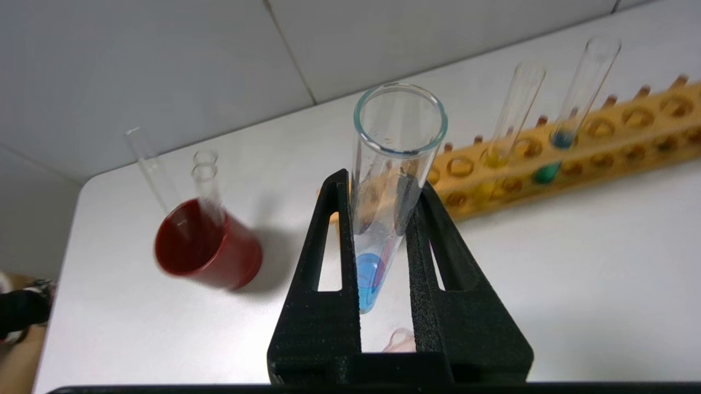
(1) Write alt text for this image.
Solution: A gripper holding a clear test tube over a white table with a rack and a cup.
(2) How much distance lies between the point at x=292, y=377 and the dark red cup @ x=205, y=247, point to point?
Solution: About 360 mm.
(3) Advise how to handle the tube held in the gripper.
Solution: Grip gently and keep it upright.
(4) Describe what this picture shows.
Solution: A black gripper holds a clear tube with a little blue liquid at the bottom above a white table, with a red cup holding glass tubes and a wooden rack of test tubes behind it.
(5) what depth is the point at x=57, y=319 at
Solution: Estimated at 452 mm.
